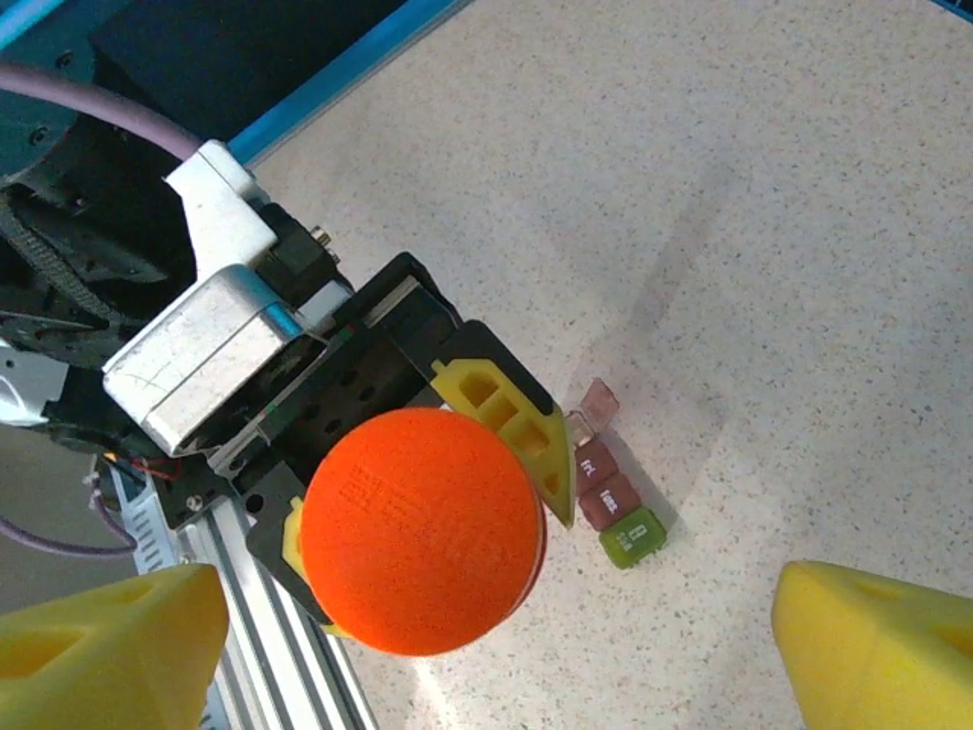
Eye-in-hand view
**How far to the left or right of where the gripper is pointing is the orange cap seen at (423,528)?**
1.5 cm left

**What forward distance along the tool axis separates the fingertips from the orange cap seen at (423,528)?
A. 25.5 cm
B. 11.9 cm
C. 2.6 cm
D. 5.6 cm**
C

